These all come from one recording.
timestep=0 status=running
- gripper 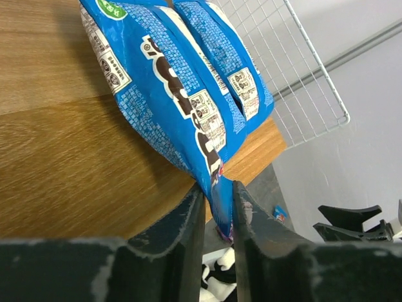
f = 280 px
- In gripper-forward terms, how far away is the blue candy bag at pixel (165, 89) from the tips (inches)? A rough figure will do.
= 1
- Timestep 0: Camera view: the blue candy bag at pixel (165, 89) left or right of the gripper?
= left
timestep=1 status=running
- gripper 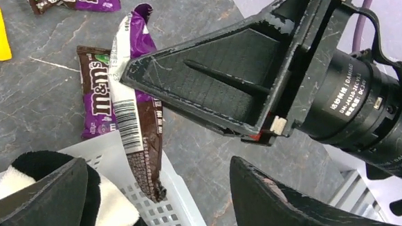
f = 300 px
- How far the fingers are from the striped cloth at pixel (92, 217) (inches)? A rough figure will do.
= 4
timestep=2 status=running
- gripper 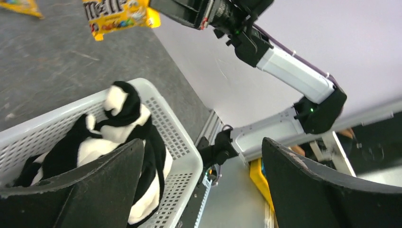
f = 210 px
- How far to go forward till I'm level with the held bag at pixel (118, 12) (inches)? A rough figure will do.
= 9
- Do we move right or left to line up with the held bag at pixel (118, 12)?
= left
